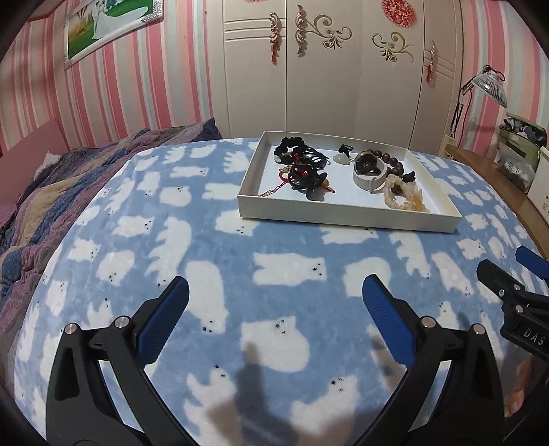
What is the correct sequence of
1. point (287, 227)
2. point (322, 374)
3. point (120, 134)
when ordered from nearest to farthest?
1. point (322, 374)
2. point (287, 227)
3. point (120, 134)

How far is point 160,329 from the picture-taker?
0.073m

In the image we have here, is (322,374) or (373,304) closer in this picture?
(373,304)

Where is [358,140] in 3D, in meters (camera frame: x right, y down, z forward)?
(0.179, -0.168, 0.405)

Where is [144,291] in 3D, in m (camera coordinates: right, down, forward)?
(-0.135, 0.076, 0.182)

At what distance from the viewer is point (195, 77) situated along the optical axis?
1333 millimetres

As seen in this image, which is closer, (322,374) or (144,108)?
(322,374)

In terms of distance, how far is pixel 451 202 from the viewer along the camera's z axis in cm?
25.1

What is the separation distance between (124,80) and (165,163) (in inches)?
71.36

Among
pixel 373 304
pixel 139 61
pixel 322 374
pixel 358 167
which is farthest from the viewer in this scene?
pixel 139 61

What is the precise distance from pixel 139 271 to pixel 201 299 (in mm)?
87

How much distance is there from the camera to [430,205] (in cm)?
29.5

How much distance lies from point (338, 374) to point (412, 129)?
4.548ft

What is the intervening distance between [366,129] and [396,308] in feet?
4.096

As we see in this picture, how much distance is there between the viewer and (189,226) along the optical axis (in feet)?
0.836

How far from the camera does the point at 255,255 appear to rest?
22.5cm

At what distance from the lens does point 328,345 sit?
0.152m

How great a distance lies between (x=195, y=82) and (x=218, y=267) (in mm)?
1725

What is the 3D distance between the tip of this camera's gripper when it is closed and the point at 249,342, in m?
0.075

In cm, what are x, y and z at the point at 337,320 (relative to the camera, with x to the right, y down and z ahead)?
(5.7, 9.1, 17.0)

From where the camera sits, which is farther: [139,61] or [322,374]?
[139,61]

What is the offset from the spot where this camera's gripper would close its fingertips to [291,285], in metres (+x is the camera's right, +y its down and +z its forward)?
(0.017, 0.029, 0.067)

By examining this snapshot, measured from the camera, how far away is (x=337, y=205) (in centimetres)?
23.8

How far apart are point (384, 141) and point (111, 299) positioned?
138.8cm

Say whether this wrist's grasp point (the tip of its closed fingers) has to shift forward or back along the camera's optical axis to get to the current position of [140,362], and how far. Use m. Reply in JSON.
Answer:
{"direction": "back", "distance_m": 0.079}

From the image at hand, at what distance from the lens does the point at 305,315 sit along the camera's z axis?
17.4 cm

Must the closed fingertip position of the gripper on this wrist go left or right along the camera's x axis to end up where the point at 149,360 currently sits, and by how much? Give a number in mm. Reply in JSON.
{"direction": "left", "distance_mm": 49}
